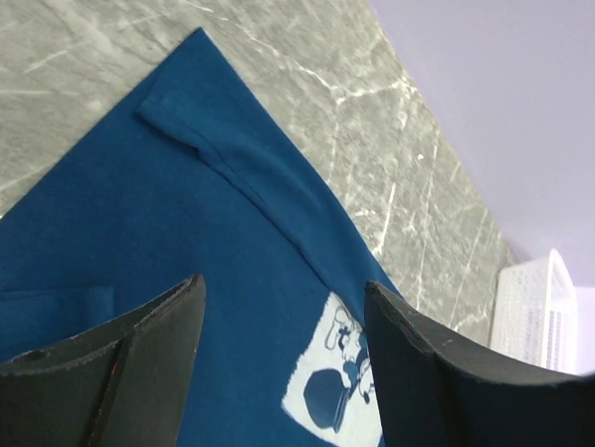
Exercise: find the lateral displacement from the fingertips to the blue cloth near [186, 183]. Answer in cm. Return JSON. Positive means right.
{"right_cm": -8}
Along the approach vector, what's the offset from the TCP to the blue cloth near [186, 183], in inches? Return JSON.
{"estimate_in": 5}
